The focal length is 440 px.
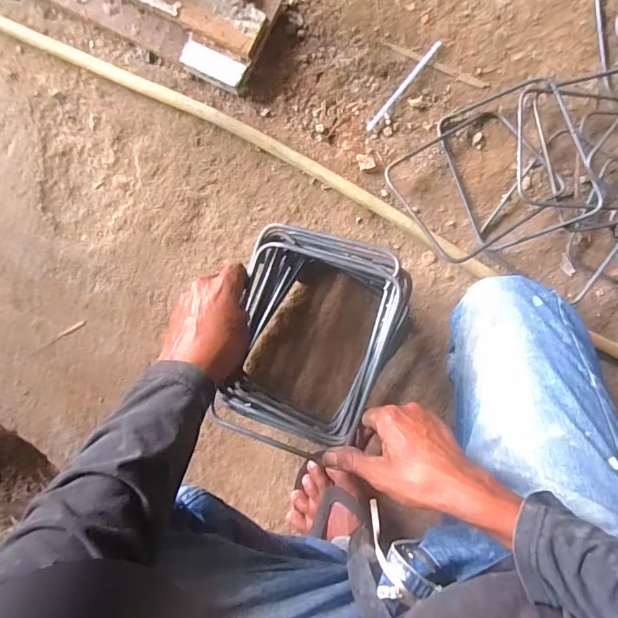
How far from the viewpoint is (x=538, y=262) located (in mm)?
647

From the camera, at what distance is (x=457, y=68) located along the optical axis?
25.24 inches

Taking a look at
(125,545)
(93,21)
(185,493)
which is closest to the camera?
(125,545)

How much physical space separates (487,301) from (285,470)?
379 millimetres

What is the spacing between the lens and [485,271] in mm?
623

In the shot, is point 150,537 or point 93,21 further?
point 93,21

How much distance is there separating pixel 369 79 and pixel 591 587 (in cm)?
64.9

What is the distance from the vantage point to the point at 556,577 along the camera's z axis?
330 mm

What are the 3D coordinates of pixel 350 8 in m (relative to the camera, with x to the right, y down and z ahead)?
(0.063, -0.449, 0.637)

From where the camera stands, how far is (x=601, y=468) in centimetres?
41.7

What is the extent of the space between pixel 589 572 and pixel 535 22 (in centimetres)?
70.9

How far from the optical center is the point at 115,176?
2.098 feet

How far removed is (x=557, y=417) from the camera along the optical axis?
0.441 m

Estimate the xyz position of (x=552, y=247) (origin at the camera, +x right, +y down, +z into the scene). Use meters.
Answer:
(0.370, -0.094, 0.645)

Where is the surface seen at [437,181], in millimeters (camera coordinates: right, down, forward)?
(194, -192, 643)

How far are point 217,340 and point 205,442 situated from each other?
334 millimetres

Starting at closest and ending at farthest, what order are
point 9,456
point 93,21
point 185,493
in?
point 185,493 → point 93,21 → point 9,456

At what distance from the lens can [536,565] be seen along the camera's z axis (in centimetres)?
33.8

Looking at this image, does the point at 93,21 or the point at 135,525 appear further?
the point at 93,21

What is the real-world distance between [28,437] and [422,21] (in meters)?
0.862

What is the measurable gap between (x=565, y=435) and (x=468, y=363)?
0.142 m

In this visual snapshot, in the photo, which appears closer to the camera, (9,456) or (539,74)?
(539,74)

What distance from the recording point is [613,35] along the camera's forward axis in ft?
2.030
